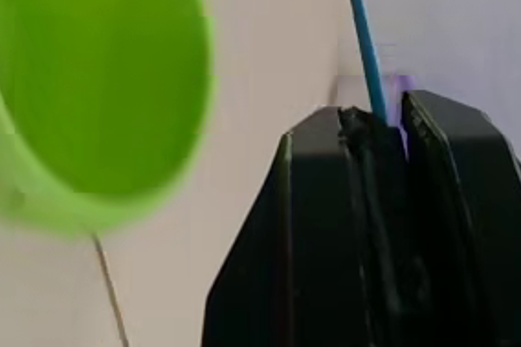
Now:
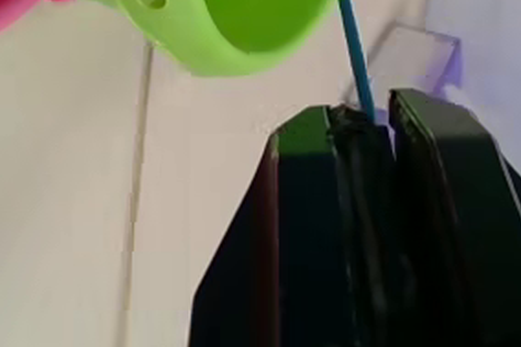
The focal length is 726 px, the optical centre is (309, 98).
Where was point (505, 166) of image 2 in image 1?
on the gripper
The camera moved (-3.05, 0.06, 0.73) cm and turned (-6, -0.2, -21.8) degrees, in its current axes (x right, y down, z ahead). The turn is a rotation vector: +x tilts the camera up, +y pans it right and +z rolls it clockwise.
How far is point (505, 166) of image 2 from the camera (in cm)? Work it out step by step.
Same point in image 1: it moves with the camera, so can't triangulate
Depth ≈ 7.1 cm
